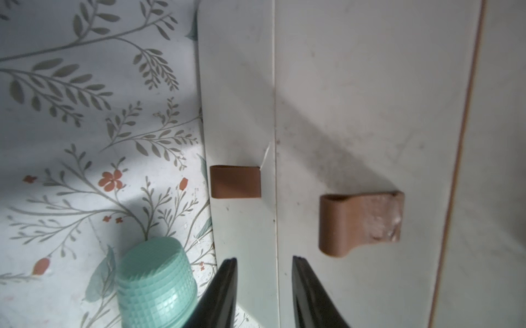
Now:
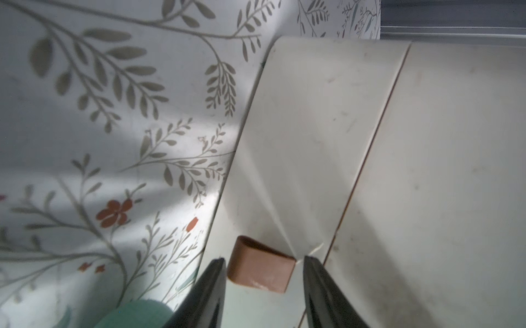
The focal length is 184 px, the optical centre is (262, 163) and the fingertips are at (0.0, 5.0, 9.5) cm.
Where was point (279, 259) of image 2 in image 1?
[246, 170]
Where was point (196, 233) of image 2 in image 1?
[191, 190]
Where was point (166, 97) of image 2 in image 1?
[110, 92]
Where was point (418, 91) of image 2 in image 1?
out of view
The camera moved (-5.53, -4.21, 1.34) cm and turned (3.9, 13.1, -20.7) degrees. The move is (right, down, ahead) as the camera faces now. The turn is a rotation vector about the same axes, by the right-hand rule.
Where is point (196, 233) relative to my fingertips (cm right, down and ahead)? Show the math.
Match in image 1: (191, 190)
Lens distortion: small
Without the rotation = (191, 190) rotated by (-3.9, -13.1, 20.7) degrees = (129, 168)
Shift in x = 129 − 196 = -67 px
Pixels from centre = 129 − 262 = -133 px
Depth = (focal length × move right − pixels from centre × move ahead) / shift = (184 × (-5.53) − (-133) × 1.34) / (-67) = (-1017.52 − (-178.22)) / (-67) = -839.3 / (-67) = 12.5 cm
Right of the camera ≈ -4.5 cm
Down from the camera ≈ 4.5 cm
From the fingertips = (right, down, depth) − fingertips = (-4.5, 4.5, 12.5) − (0.0, 5.0, 9.5) = (-4.5, -0.5, 3.0) cm
Between the fingers? no
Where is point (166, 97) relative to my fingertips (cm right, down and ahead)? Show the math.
Match in image 1: (110, 92)
Lens distortion: small
Without the rotation = (110, 92) rotated by (-3.9, -13.1, 20.7) degrees = (75, 25)
Shift in x = 75 − 166 = -91 px
Pixels from centre = 75 − 262 = -187 px
Depth = (focal length × move right − pixels from centre × move ahead) / shift = (184 × (-5.53) − (-187) × 1.34) / (-91) = (-1017.52 − (-250.58)) / (-91) = -766.94 / (-91) = 8.4 cm
Right of the camera ≈ -4.4 cm
Down from the camera ≈ -2.8 cm
From the fingertips = (right, down, depth) − fingertips = (-4.4, -2.8, 8.4) − (0.0, 5.0, 9.5) = (-4.4, -7.8, -1.1) cm
Between the fingers? no
